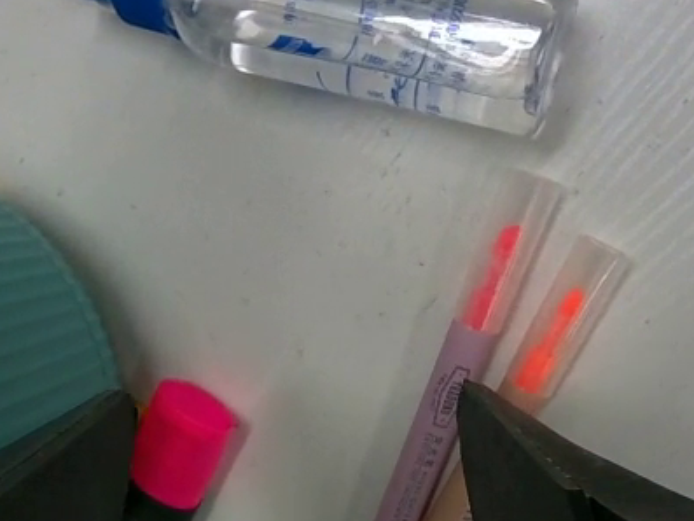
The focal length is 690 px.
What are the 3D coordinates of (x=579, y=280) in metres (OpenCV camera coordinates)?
(0.054, 0.005, 0.163)

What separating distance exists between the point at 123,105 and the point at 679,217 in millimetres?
150

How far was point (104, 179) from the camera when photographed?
0.208 metres

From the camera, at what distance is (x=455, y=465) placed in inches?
7.18

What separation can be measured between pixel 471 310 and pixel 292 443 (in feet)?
0.225

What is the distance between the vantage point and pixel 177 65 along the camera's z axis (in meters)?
0.193

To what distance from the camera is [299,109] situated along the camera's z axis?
183 millimetres

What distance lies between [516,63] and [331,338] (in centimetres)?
8.7

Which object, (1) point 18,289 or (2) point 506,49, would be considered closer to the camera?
(2) point 506,49

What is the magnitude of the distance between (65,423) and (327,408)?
9.0cm

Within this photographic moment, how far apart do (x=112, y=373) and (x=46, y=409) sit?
27 mm

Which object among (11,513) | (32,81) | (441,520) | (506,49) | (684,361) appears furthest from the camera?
(32,81)

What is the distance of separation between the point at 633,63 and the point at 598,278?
47 millimetres

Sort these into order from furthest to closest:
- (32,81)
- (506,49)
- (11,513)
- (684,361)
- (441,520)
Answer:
(32,81) > (441,520) > (684,361) > (506,49) > (11,513)

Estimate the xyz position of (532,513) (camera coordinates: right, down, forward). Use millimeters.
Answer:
(26, 35, 95)

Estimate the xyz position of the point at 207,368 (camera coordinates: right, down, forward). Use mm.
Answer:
(-42, 33, 205)

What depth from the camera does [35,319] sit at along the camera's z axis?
0.171 m

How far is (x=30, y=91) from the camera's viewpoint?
212 mm

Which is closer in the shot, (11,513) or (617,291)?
(11,513)

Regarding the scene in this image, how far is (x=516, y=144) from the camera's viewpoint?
6.52 inches

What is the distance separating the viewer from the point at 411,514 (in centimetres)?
18.3

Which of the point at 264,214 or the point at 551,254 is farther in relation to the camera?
the point at 264,214

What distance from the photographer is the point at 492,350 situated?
171 mm
